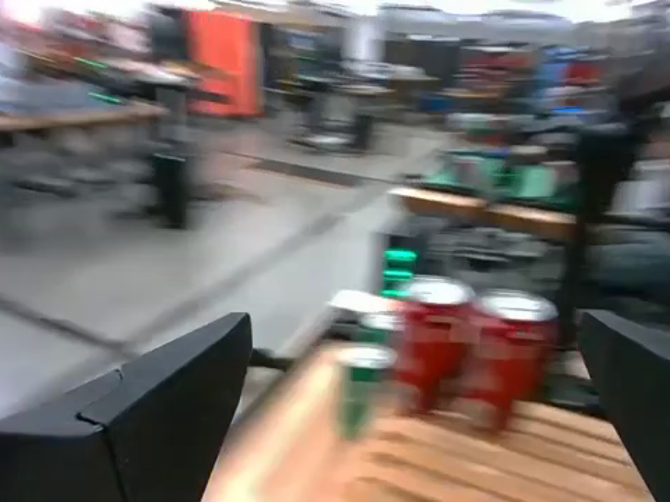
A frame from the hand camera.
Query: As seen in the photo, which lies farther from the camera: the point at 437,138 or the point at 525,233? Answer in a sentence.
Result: Checking the point at 437,138 against the point at 525,233, the farther from the camera turns out to be the point at 437,138.
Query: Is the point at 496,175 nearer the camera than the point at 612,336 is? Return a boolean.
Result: false
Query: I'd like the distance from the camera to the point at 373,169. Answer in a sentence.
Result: The camera is separated from the point at 373,169 by 18.0 feet.
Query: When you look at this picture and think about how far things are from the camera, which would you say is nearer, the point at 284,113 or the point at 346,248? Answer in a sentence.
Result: Between the point at 284,113 and the point at 346,248, the one that comes first in depth is the point at 346,248.
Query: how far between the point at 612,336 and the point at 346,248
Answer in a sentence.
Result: The 3D distance between the point at 612,336 and the point at 346,248 comes to 10.8 feet.
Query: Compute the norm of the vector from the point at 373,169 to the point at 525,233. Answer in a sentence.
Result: The straight-line distance between the point at 373,169 and the point at 525,233 is 13.1 feet.
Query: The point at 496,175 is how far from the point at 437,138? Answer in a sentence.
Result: From the point at 437,138 to the point at 496,175 it is 12.8 feet.
